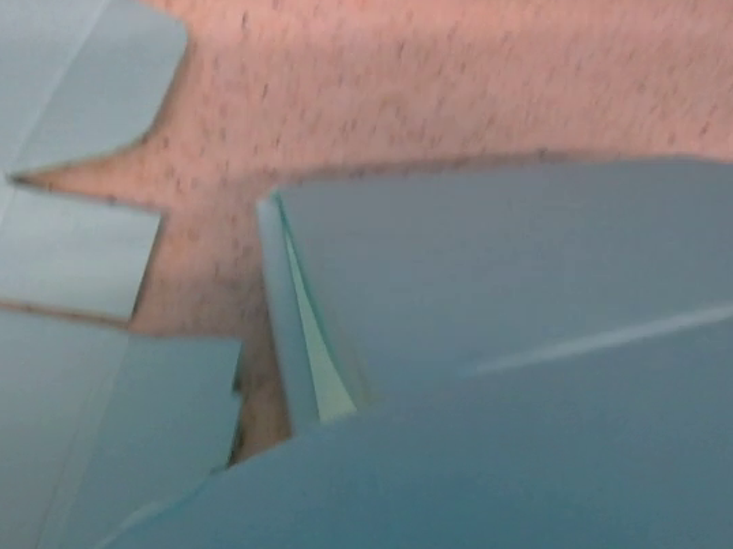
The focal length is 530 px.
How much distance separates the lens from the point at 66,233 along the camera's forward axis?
173mm

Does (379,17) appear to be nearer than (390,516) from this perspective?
No

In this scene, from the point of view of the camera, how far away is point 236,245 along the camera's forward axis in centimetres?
18.2

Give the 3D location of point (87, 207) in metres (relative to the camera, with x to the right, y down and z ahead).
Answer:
(-0.092, -0.022, 0.178)

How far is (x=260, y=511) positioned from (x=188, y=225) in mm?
132

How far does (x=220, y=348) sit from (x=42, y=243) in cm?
6.6

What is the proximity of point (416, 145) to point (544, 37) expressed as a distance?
0.11m

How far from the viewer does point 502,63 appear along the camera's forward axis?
24.7 cm

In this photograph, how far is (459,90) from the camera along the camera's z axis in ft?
0.77

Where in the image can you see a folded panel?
(555, 282)

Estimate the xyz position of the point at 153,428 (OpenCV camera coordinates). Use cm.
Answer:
(-6.0, 4.4, 15.2)

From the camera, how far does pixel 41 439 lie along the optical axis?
0.15m

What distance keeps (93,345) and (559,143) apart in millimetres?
196

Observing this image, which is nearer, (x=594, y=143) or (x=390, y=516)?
(x=390, y=516)

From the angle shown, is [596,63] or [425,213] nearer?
[425,213]

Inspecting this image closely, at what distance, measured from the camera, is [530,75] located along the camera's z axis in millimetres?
246

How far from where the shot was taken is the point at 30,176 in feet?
0.59

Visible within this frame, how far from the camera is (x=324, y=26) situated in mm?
236
